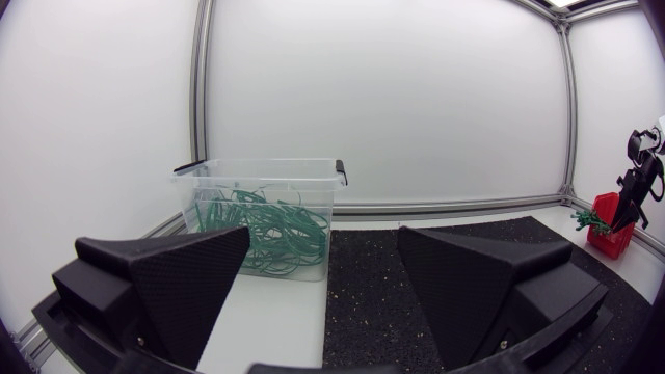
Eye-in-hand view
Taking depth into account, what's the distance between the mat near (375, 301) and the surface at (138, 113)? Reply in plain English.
55.5cm

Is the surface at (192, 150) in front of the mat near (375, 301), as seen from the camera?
No.

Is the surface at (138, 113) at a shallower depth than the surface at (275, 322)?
No.

